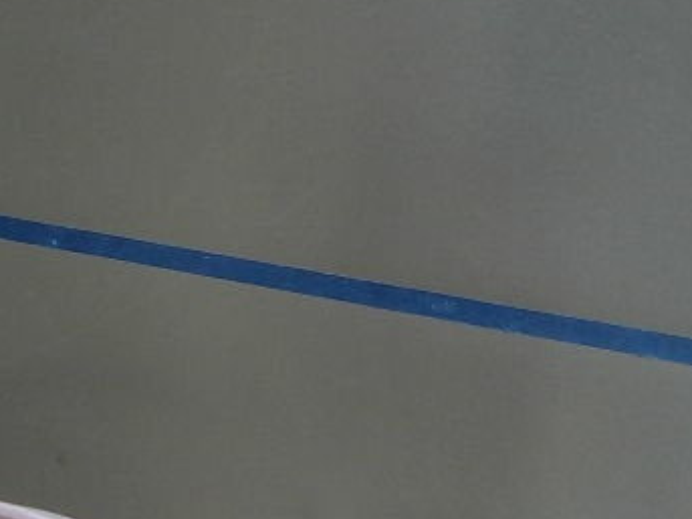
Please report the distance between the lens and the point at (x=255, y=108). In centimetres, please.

39.8 cm.

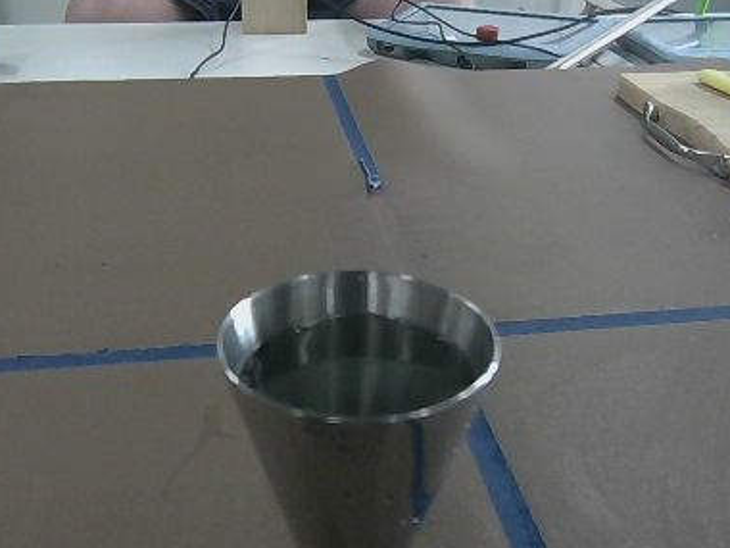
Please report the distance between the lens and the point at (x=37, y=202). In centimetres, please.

48.9 cm.

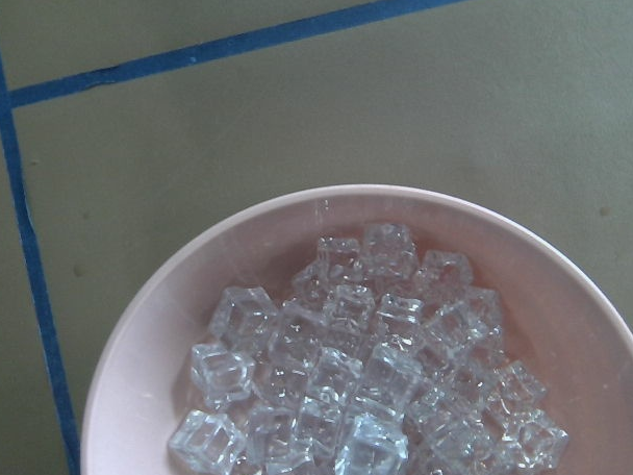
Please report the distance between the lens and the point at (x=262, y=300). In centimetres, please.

23.0 cm.

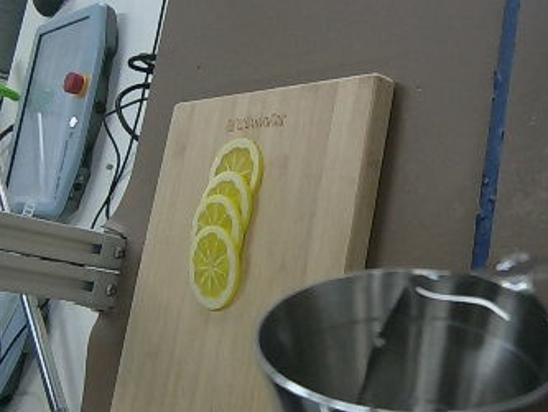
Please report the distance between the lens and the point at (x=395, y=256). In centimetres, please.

45.4 cm.

